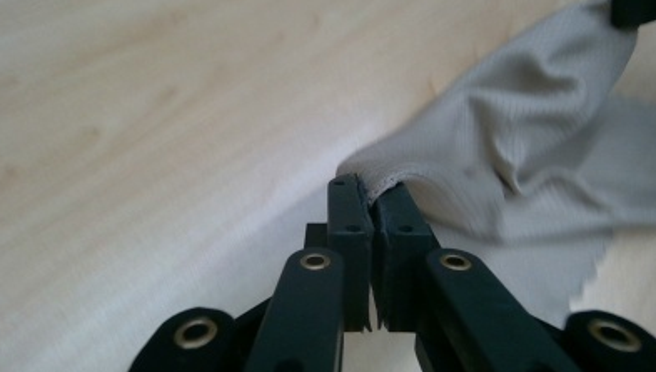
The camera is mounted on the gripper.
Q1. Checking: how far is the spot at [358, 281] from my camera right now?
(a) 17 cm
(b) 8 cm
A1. b

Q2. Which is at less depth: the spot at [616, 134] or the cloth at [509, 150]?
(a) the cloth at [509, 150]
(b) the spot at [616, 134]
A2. a

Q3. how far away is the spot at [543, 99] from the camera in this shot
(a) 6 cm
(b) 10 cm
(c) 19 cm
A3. c

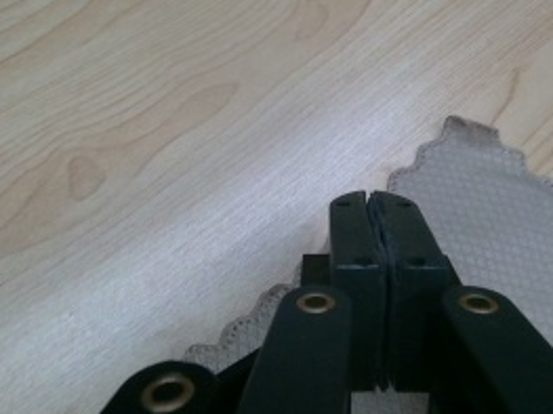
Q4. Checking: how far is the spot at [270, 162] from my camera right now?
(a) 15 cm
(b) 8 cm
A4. a

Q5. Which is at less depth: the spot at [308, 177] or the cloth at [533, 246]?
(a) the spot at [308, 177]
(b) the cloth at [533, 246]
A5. b

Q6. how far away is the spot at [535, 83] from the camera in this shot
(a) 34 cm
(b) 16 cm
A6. b

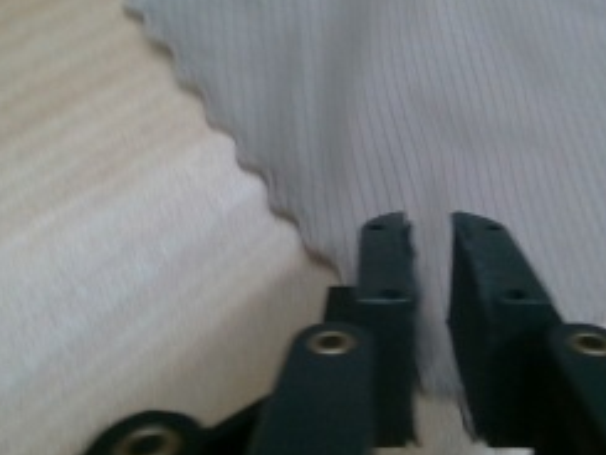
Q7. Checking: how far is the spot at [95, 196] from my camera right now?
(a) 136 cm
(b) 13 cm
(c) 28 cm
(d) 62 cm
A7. b

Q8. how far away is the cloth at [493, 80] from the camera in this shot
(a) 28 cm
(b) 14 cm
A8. b

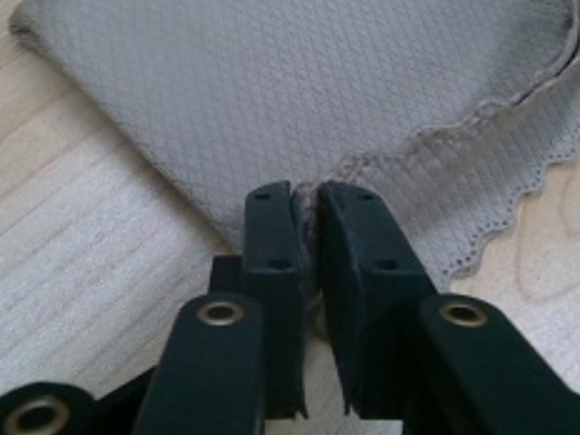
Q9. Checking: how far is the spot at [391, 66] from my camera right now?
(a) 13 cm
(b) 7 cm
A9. a

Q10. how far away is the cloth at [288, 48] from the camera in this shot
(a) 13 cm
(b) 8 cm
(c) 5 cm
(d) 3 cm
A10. a

